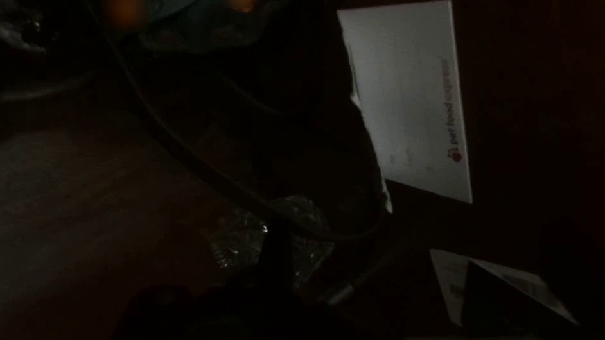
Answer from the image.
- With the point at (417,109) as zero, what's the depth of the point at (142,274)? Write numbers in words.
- five inches
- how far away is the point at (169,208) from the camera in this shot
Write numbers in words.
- thirteen inches
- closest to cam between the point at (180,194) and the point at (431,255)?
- the point at (431,255)
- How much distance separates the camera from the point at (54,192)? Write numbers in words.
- twelve inches
